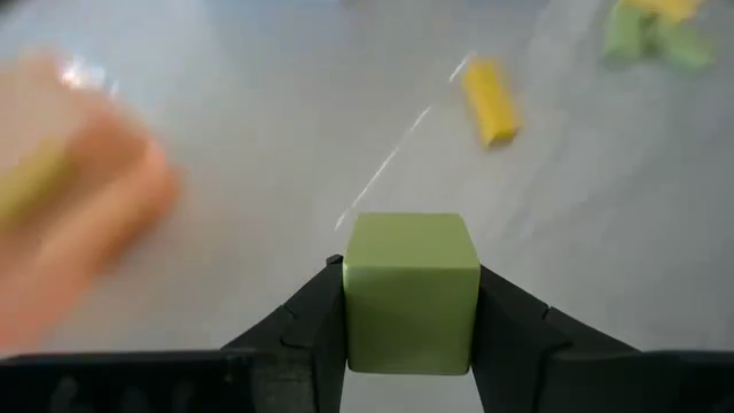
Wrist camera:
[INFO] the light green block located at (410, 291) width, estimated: 3 cm.
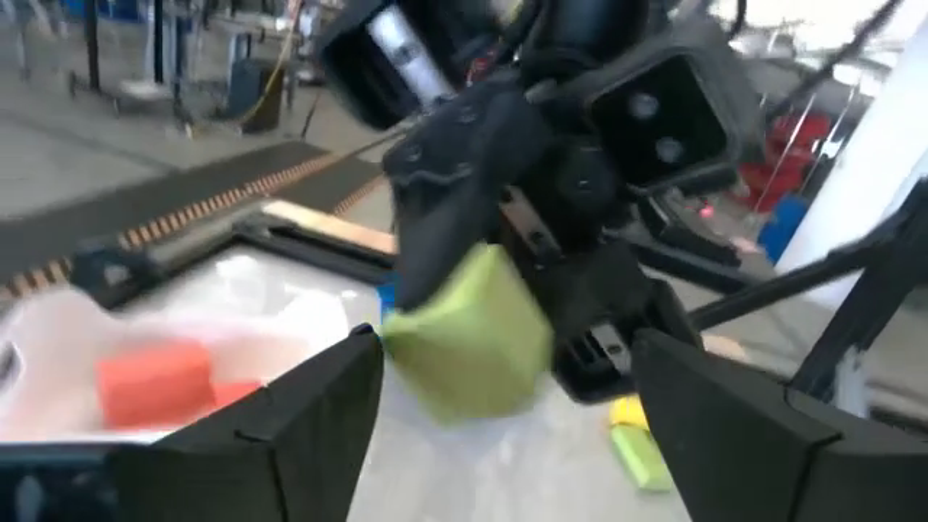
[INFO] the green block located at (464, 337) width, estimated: 4 cm.
